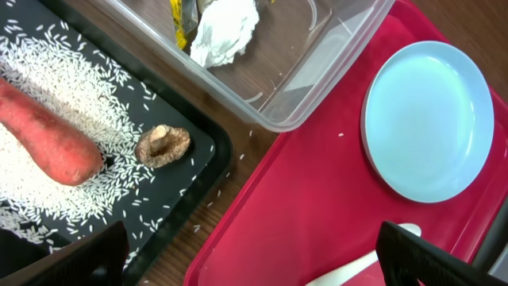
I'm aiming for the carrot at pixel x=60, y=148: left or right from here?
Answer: left
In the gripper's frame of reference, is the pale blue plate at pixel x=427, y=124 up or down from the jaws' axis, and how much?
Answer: down: 45 mm
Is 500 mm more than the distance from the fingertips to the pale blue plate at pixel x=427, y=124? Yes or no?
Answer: yes
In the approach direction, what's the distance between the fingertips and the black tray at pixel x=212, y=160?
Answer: 148 mm
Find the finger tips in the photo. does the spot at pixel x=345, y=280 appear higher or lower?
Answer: lower
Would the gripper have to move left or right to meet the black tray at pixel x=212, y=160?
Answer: left
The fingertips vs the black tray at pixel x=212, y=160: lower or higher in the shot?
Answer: lower
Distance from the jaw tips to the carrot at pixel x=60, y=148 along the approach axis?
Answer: 95 mm
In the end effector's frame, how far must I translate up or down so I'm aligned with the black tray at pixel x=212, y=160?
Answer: down: 53 mm
